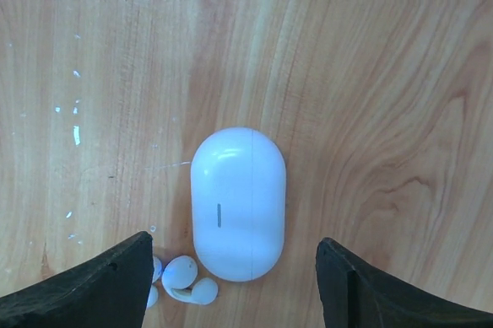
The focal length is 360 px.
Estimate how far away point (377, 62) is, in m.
0.153
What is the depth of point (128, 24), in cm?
14.9
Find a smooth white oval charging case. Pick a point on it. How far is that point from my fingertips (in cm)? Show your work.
Where the fingertips would meet: pixel (233, 244), depth ≈ 14.9 cm
Smooth white oval charging case: pixel (237, 172), depth ≈ 14.4 cm
Ahead = object depth − fingertip depth = 14.4 − 14.9 = -0.5 cm
Right of the fingertips ≈ 0.2 cm
Down from the fingertips ≈ -2.9 cm
Straight-line distance = √(ahead² + right² + down²) = √((-0.5)² + 0.2² + (-2.9)²) = 2.9 cm
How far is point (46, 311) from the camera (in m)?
0.075
